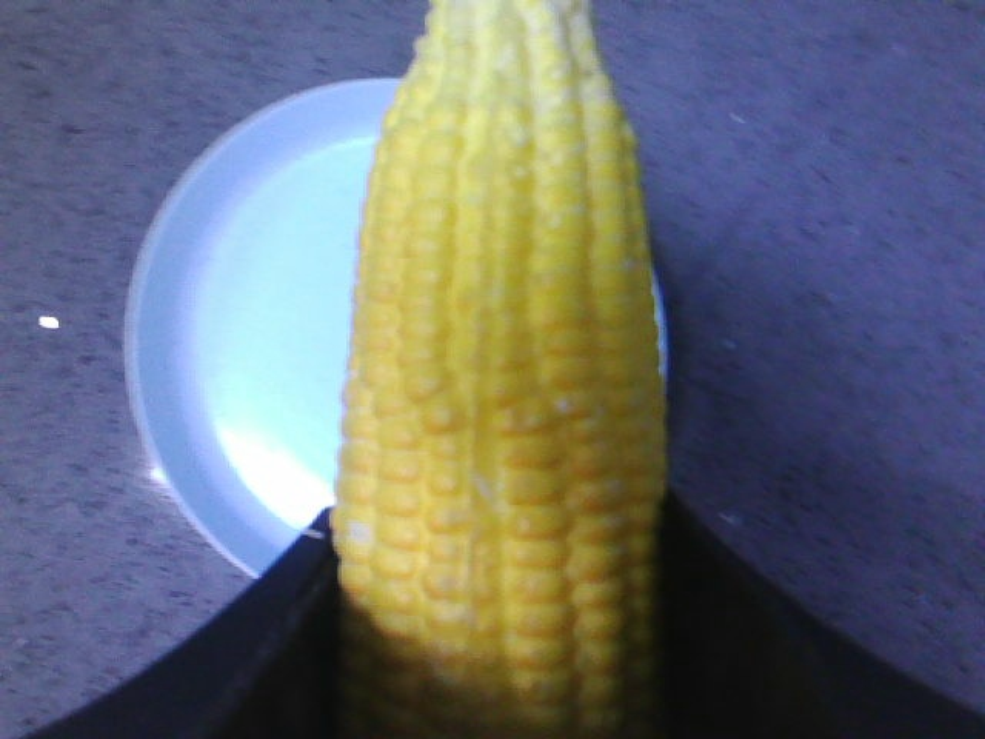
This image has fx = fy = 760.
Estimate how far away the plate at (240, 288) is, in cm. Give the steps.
Real size ~ 15.6 cm
Edge pixels: (209, 540), (276, 103)
Size in the image = sqrt((276 - 209)**2 + (540 - 103)**2) = 442 px
Depth = focal length * real size / size in the image = 760 * 15.6 / 442 = 26.8 cm
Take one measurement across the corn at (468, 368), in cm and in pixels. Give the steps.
Real size ~ 3.9 cm
Edge pixels: (348, 368), (656, 368)
Size in the image = 656 - 348 = 308 px
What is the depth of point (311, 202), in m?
0.29
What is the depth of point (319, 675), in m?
0.07
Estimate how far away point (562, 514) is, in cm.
8.5
